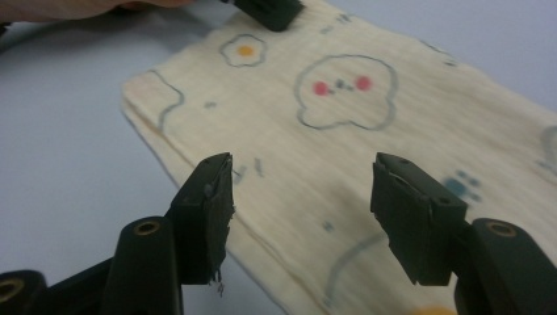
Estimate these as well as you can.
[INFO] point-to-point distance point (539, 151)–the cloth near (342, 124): 9.6 centimeters.
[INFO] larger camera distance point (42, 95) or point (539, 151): Point (42, 95).
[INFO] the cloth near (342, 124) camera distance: 15.7 centimeters.
